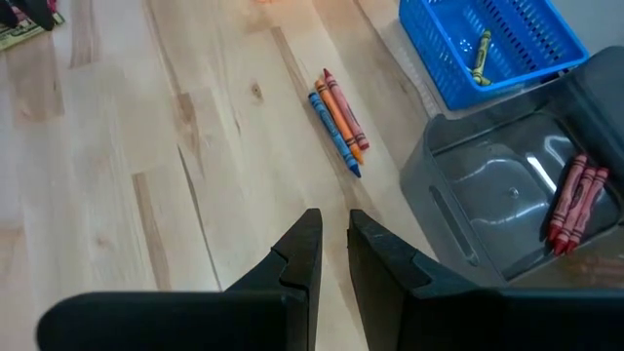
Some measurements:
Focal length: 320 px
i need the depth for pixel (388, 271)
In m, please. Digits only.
0.069
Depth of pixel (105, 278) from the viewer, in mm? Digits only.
242
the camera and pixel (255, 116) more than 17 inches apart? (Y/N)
N
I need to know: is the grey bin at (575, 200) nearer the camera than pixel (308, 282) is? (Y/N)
N
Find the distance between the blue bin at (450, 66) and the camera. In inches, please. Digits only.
10.7
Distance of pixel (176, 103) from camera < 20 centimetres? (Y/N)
N
